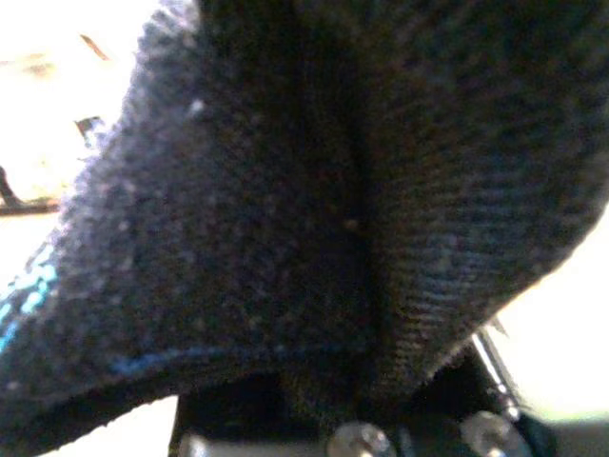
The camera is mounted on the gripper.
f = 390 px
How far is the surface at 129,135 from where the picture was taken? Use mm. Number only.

48

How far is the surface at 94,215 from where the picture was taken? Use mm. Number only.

54

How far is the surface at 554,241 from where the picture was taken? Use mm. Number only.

48

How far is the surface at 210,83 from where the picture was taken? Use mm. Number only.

45

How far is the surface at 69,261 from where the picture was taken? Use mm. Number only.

53

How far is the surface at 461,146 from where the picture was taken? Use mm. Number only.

46

